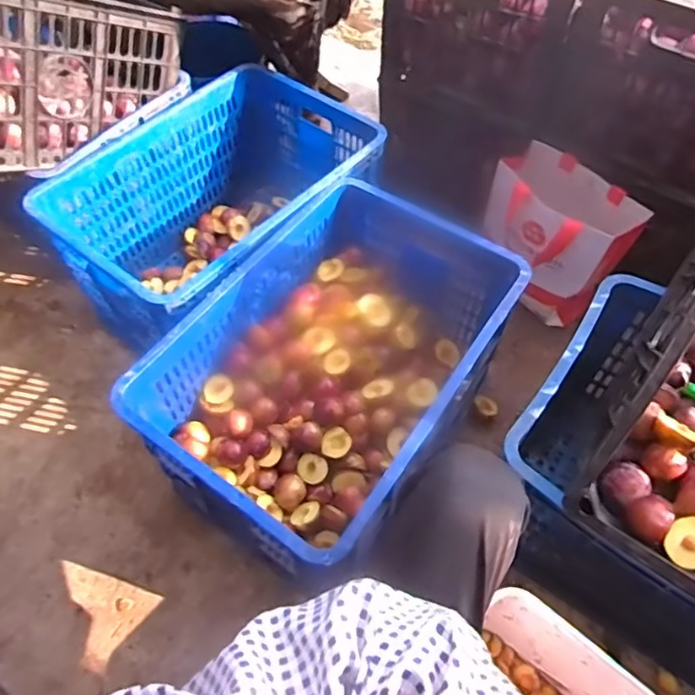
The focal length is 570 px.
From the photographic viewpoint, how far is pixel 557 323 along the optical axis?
1.10 m

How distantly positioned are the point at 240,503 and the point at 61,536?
46.4 cm

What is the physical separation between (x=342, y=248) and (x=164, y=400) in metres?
0.42

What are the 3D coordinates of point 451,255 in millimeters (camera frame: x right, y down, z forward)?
(180, -159, 979)

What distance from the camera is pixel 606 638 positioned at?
2.883ft

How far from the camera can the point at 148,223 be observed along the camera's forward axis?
3.853ft

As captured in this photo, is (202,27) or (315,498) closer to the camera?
(315,498)

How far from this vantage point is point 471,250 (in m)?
0.97

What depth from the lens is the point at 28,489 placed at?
0.95m

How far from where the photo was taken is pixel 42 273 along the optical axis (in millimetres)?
1287

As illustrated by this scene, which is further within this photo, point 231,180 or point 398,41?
point 231,180

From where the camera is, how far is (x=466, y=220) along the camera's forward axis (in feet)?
4.10

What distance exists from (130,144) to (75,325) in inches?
15.26

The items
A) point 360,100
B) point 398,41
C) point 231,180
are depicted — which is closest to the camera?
point 398,41

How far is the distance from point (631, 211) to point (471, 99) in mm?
371

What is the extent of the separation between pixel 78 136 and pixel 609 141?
94.3cm

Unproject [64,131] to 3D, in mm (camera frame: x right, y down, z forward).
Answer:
(-498, -379, 1000)

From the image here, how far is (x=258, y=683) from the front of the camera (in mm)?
237

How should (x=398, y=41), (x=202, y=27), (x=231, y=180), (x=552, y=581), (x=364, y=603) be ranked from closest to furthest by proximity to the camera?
(x=364, y=603)
(x=552, y=581)
(x=398, y=41)
(x=231, y=180)
(x=202, y=27)

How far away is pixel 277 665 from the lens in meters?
0.26

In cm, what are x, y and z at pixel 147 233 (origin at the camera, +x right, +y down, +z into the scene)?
(-41.7, -23.8, 118.3)

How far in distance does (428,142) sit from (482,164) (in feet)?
0.42

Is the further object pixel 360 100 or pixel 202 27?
pixel 360 100
